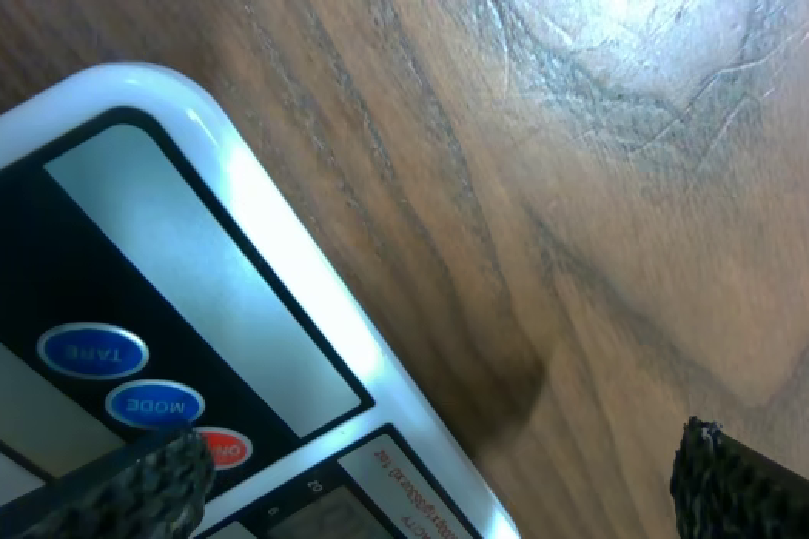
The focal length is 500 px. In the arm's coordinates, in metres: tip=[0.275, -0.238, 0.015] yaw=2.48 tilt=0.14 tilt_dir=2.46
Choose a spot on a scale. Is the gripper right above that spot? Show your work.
Scale: at (156, 310)
Going straight down, the gripper lands at: (431, 400)
Error right in the picture ~ -0.047 m
Error up in the picture ~ 0.031 m
Picture right, in the arm's axes = (cos(yaw), sin(yaw)) = (cos(2.48), sin(2.48)) = (-0.789, 0.614)
Picture up, in the arm's axes = (-sin(yaw), cos(yaw)) = (-0.614, -0.789)
Move = error right * picture right + error up * picture up = -0.047 * (-0.789, 0.614) + 0.031 * (-0.614, -0.789) = (0.018, -0.053) m
Target = tip + move = (0.275, -0.238) + (0.018, -0.053) = (0.293, -0.291) m
Distance to move = sqrt(0.018**2 + (-0.053)**2) = 0.056 m
Lined up (within 0.02 m)? 0.056 >= 0.02, so no
